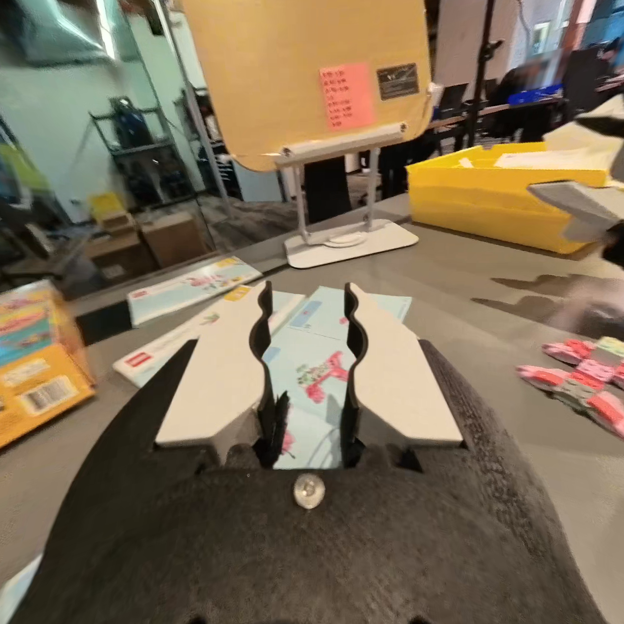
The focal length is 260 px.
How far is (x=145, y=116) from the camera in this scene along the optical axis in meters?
4.888

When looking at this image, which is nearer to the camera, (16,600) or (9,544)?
(16,600)

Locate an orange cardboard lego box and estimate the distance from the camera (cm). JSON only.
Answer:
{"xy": [37, 357], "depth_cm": 23.2}

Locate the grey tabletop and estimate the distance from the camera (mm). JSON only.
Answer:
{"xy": [439, 290], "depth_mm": 323}

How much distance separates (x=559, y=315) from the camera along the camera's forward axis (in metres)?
0.258

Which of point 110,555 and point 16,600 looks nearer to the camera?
point 110,555

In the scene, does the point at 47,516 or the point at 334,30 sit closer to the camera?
the point at 47,516

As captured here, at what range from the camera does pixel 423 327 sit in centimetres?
27.3

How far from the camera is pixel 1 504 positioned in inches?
7.37

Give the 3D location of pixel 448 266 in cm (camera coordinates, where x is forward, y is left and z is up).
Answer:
(36.6, -19.2, 6.3)

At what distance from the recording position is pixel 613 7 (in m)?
3.934

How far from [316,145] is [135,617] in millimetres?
436

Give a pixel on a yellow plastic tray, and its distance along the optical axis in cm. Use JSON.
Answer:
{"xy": [473, 199], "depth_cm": 40.9}

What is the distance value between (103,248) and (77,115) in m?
4.253

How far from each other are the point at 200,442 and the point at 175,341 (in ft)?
0.943

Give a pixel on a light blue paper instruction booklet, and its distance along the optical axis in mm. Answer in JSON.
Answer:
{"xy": [314, 364], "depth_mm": 251}

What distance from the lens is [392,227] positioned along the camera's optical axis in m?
0.515

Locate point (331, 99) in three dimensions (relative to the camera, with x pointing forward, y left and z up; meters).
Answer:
(0.382, -0.028, 0.309)

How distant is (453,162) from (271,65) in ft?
1.269

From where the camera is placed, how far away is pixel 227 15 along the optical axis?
0.325 metres

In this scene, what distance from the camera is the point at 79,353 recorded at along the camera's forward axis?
0.983ft
